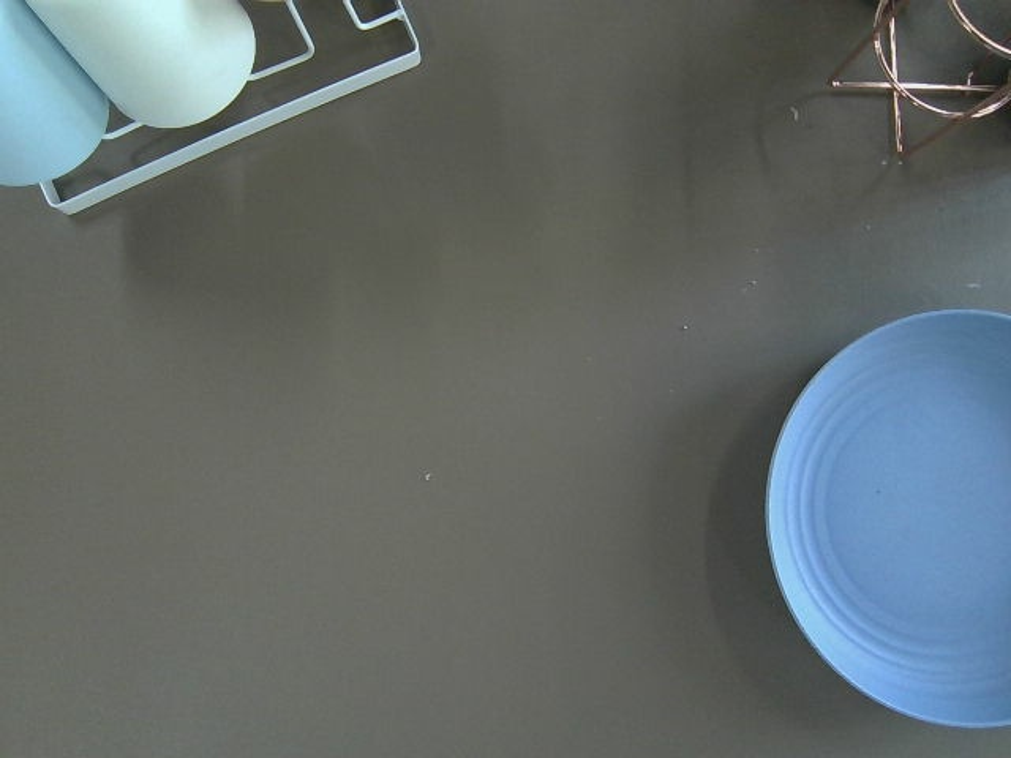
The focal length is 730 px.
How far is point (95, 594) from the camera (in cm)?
40.3
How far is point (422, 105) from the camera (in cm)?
43.1
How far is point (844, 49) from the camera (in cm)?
44.2
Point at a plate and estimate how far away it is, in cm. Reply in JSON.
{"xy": [907, 521], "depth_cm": 42.0}
